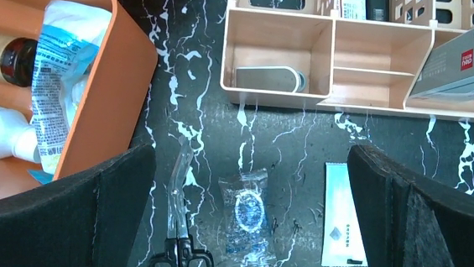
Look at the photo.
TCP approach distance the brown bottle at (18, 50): 14.0 centimeters
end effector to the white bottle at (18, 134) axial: 8.3 centimeters
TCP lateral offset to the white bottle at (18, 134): Left by 20.4 centimeters
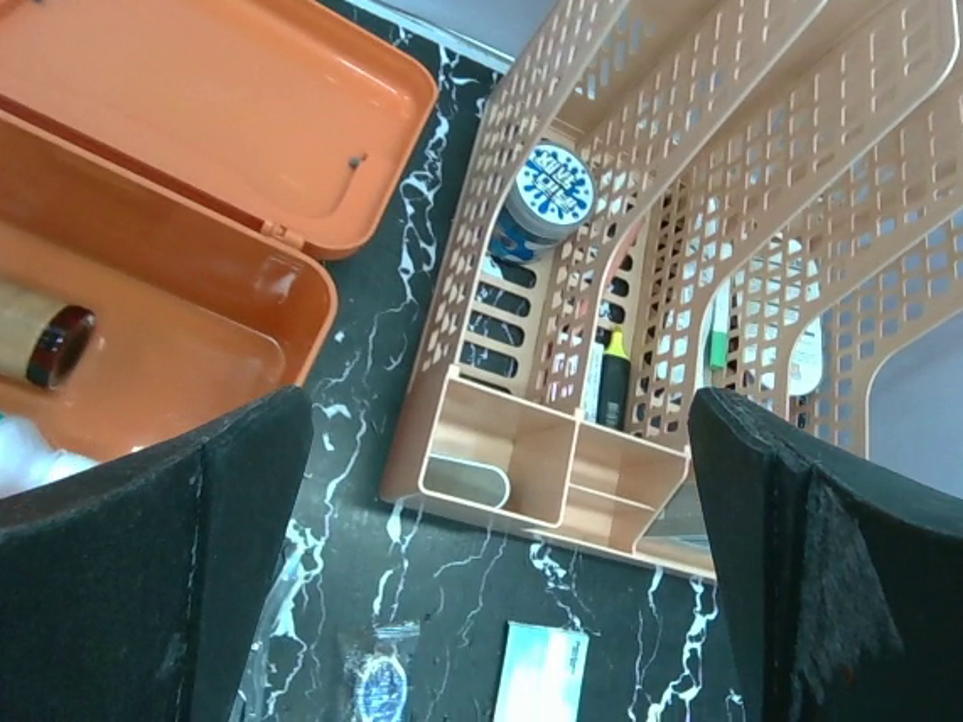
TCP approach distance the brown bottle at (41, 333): 11.9 centimeters
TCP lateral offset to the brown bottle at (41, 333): Left by 22.8 centimeters
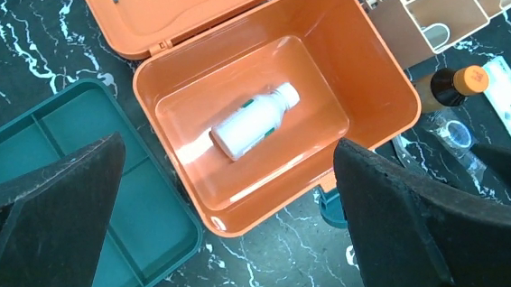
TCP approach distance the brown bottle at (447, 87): 17.1 centimeters
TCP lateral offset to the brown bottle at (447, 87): Right by 23.2 centimeters
